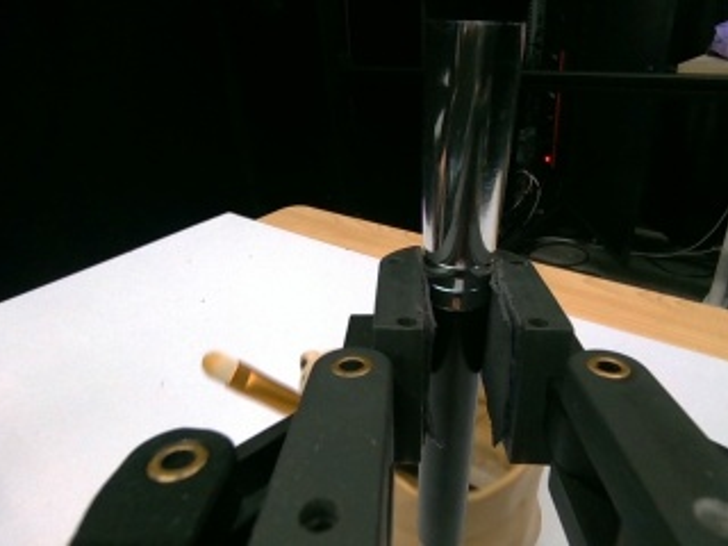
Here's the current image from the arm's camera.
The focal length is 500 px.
The spot at (48, 294) is more remote from the camera than the pencil at (251, 381) by 33 cm.
Depth comparison of the spot at (194, 240) and the spot at (267, 344): the farther is the spot at (194, 240).
Relative to the camera, the spot at (583, 139) sits at a depth of 168 cm.
The spot at (342, 221) has a depth from the camera of 60 cm.
